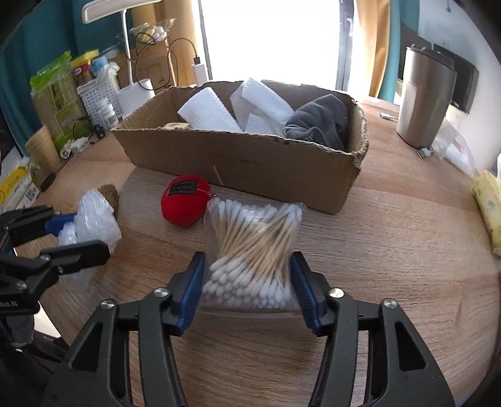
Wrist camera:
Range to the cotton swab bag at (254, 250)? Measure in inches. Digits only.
4.4
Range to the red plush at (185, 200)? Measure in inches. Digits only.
5.9
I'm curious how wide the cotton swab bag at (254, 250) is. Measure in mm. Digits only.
51
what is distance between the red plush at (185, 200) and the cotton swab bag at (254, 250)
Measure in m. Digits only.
0.072
